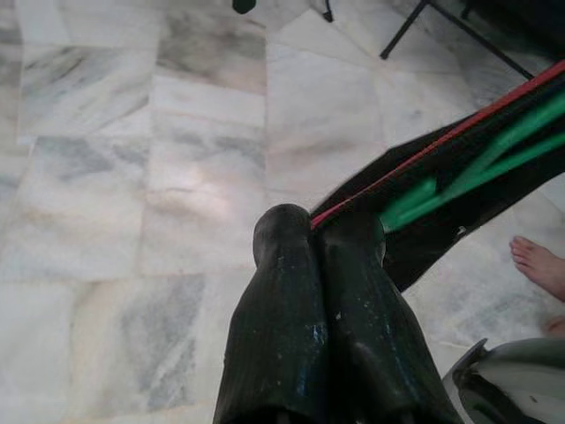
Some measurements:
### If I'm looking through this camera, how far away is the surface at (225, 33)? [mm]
1038 mm, roughly.

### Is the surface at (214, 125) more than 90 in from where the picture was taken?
no

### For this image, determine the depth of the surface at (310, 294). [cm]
Close to 6.3 cm.

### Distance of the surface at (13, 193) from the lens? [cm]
About 74.8 cm from the camera.

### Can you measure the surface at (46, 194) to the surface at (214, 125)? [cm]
My estimate is 40.5 cm.

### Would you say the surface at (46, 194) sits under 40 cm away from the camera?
no

